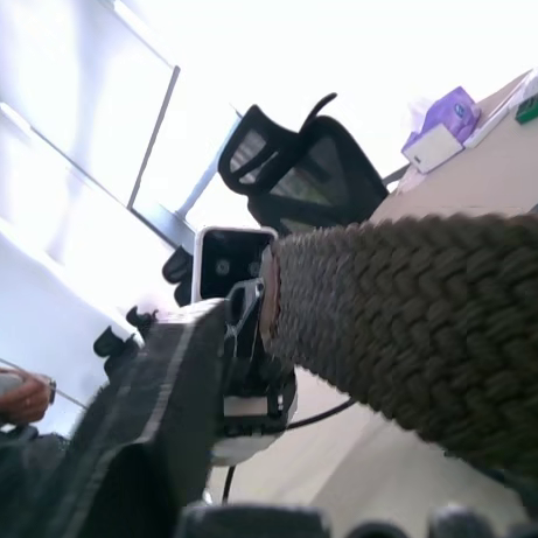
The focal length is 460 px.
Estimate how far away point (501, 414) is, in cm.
6.6
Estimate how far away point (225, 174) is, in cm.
127.2
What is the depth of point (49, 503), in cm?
5.4
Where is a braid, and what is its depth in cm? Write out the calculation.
Position in the image: (504, 309)
Edge pixels: (475, 217), (475, 465)
Apparent size = 465 - 217 = 248 px
Actual size: about 3.8 cm
Distance from the camera = focal length * actual size / apparent size = 460 * 3.8 / 248 = 7.0 cm
